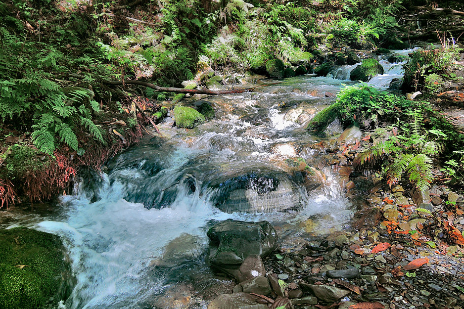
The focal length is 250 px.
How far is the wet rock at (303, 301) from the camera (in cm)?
263.5
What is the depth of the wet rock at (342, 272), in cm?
295.7
